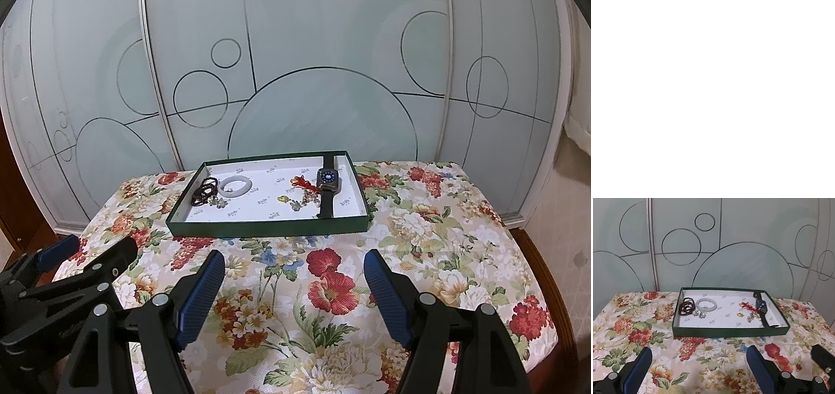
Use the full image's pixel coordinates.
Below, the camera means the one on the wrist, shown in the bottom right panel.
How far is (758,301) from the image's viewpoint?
1.386ft

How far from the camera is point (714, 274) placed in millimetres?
526

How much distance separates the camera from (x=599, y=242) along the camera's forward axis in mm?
381

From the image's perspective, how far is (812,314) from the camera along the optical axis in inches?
18.06

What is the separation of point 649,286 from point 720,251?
13.17 inches

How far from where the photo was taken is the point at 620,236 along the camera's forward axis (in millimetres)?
397

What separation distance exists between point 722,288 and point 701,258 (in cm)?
14.2

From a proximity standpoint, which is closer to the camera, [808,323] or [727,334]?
[727,334]

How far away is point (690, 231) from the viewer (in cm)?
43.0

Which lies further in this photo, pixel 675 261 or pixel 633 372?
pixel 675 261

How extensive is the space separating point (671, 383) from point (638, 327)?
19.6 centimetres

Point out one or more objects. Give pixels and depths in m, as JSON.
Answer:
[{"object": "tray", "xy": [730, 333], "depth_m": 0.314}]

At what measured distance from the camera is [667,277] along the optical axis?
1.688 feet

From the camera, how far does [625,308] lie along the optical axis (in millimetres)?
385

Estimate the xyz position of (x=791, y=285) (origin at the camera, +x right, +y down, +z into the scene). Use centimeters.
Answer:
(38.1, -6.3, 56.7)

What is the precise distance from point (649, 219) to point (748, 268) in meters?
0.434

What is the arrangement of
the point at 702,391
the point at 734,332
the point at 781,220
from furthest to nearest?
the point at 781,220
the point at 734,332
the point at 702,391

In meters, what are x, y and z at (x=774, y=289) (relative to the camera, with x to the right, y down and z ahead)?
(0.287, -0.039, 0.573)
